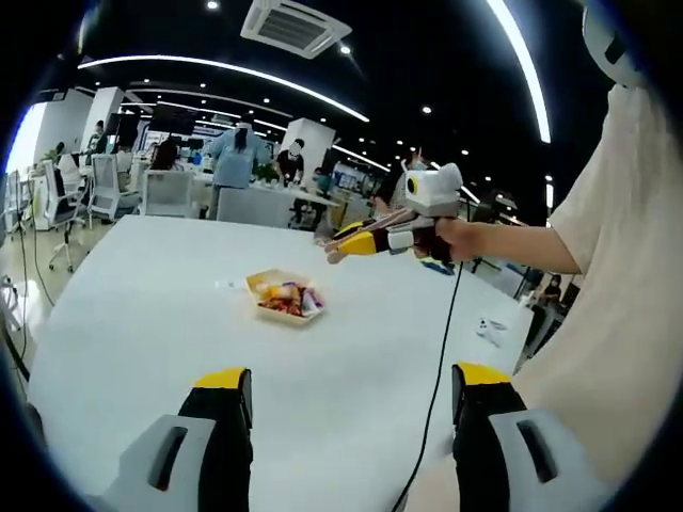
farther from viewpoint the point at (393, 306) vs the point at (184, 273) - the point at (393, 306)
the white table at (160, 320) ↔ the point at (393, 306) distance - 65.1 centimetres
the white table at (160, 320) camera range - 31.5 centimetres
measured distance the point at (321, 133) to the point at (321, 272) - 548.8 centimetres
